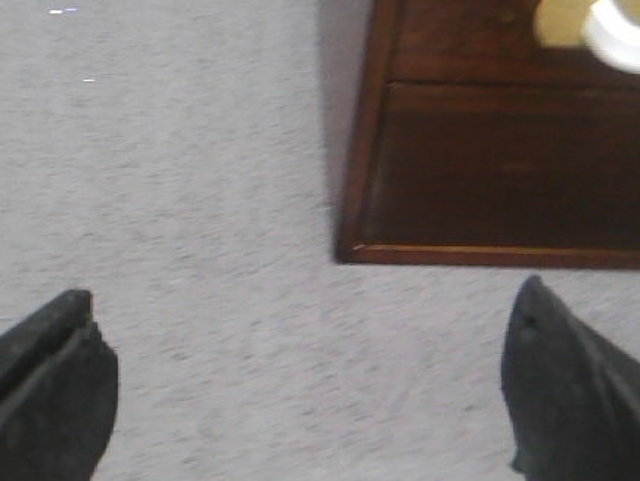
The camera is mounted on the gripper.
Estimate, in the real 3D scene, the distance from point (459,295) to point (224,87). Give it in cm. 22.8 cm
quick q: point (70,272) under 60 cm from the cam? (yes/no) yes
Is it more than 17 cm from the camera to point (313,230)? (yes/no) yes
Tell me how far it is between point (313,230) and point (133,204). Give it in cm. 10.4 cm
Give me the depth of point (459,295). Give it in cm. 38.2 cm
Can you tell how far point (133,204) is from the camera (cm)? 41.2 cm
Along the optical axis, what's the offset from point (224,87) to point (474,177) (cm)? -14.9 cm
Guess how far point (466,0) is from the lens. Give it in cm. 28.4 cm
